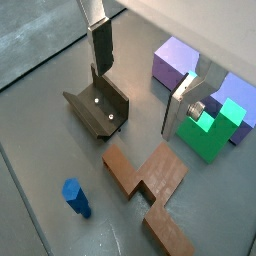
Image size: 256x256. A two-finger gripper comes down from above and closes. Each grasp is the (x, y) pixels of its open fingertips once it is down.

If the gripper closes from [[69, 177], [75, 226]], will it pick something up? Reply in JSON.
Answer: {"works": true}

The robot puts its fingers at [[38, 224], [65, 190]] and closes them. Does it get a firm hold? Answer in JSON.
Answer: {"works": false, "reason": "finger_hits_object"}

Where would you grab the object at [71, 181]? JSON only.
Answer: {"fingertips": [[64, 214], [89, 183]]}

